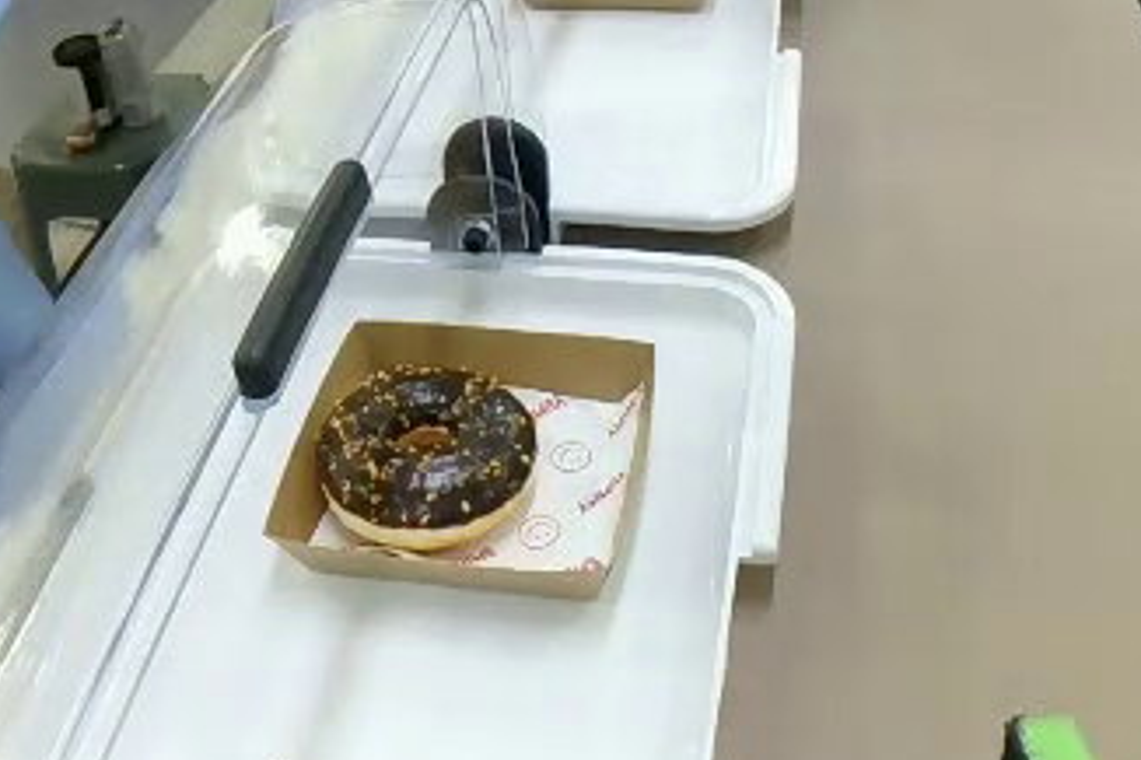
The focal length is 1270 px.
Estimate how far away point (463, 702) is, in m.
0.471
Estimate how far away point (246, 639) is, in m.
0.487
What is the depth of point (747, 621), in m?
0.520
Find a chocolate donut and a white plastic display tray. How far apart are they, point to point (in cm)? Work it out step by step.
Chocolate donut: at (428, 443), depth ≈ 54.6 cm
White plastic display tray: at (663, 110), depth ≈ 77.4 cm
Offset across the image ≈ 24.0 cm
Depth offset = 77.4 - 54.6 = 22.8 cm
Distance = sqrt(offset across the image^2 + depth offset^2) = sqrt(24.0^2 + 22.8^2) = 33.1 cm
